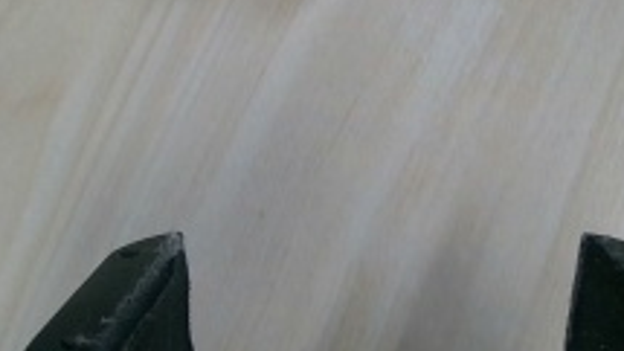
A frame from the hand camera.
1. Compare the surface at column 227, row 50 with the surface at column 480, row 291: which one is closer to the camera?
The surface at column 480, row 291.
2. is the surface at column 541, row 337 nearer to camera compared to the surface at column 338, row 53
Yes.
3. How far away does the surface at column 358, row 108 sit from the point where this was shot?
Around 16.3cm.
4. Taking depth into account, what's the distance between the surface at column 24, row 56 and the surface at column 358, row 108?
Around 9.2cm.
5. Find the depth of the surface at column 42, row 236.
Around 16.0cm.
6. Calculate the distance from the surface at column 42, row 236 to the surface at column 480, row 291.
Around 10.9cm.
